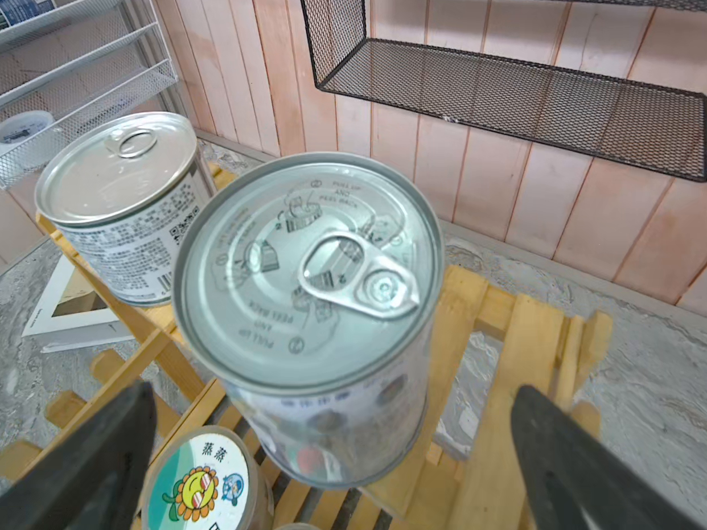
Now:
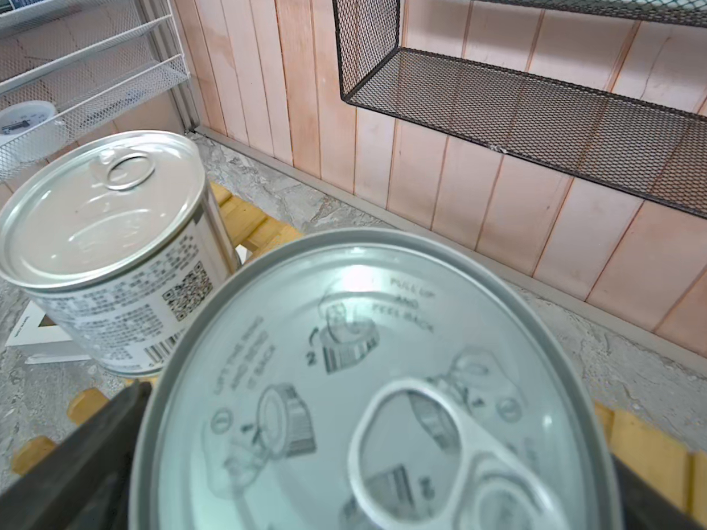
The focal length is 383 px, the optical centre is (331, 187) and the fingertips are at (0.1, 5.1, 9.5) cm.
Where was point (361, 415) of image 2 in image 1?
[308, 249]
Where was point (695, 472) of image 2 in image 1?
[570, 328]
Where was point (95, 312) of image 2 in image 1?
[120, 243]
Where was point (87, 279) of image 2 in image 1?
[113, 215]
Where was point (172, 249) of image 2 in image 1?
[175, 193]
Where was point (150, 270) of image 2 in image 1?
[159, 209]
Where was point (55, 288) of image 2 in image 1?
[90, 223]
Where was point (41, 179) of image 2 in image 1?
[67, 154]
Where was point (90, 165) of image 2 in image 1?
[105, 142]
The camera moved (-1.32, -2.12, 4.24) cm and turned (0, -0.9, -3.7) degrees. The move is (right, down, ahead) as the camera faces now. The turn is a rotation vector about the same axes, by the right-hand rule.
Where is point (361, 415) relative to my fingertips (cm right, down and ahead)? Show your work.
In image 1: (308, 249)
Lens distortion: small
Corrected for the turn = (308, 249) rotated by (0, 0.9, 3.7) degrees = (310, 248)
Parallax in y = 248 - 415 = -167 px
Pixels from centre = 248 - 187 = 61 px
Depth = (focal length * move down - pixels from centre * move ahead) / parallax = (383 * (-2.12) - 61 * 4.24) / (-167) = (-811.96 - 258.64) / (-167) = -1070.6 / (-167) = 6.4 cm
Right of the camera: about 0.5 cm
Down from the camera: about 3.6 cm
From the fingertips = (right, down, depth) - fingertips = (0.5, 3.6, 6.4) - (0.1, 5.1, 9.5) = (0.4, -1.5, -3.1) cm
Would closing now pinch that exact spot? no
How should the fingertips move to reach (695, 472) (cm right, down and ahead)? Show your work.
In image 1: (570, 328)
Lens distortion: small
Corrected for the turn = (570, 328) rotated by (0, 0.9, 3.7) degrees = (569, 345)
Parallax in y = 345 - 472 = -127 px
Pixels from centre = 345 - 187 = 158 px
Depth = (focal length * move down - pixels from centre * move ahead) / parallax = (383 * (-2.12) - 158 * 4.24) / (-127) = (-811.96 - 669.92) / (-127) = -1481.88 / (-127) = 11.7 cm
Right of the camera: about 11.2 cm
Down from the camera: about 8.2 cm
From the fingertips = (right, down, depth) - fingertips = (11.2, 8.2, 11.7) - (0.1, 5.1, 9.5) = (11.1, 3.1, 2.2) cm
Would closing now pinch that exact spot? no
